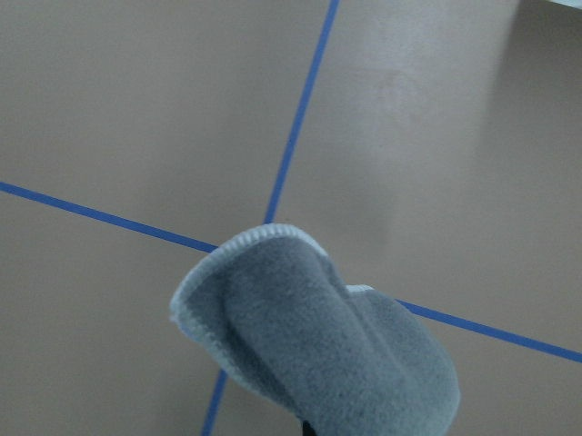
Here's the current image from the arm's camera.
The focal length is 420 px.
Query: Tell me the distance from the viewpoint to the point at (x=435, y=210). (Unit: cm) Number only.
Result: 47.9
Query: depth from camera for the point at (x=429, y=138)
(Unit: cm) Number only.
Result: 48.7
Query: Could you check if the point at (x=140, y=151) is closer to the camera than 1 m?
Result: yes
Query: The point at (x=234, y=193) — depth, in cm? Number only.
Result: 48.5
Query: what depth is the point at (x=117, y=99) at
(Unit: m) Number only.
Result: 0.497
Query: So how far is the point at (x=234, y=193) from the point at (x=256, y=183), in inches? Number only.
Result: 1.1
